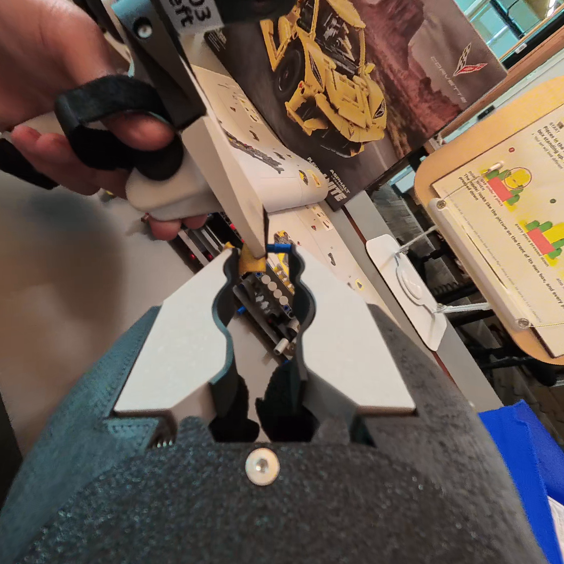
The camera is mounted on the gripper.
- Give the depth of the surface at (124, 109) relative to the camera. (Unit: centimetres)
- About 10.8 cm from the camera.
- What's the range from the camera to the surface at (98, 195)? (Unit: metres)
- Maybe 0.210 m.
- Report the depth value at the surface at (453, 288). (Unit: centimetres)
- Depth: 178.7 cm.
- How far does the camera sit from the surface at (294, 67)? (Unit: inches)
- About 16.5 in.
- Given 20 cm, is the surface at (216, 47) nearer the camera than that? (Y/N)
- N
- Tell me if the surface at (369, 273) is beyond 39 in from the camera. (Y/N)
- N
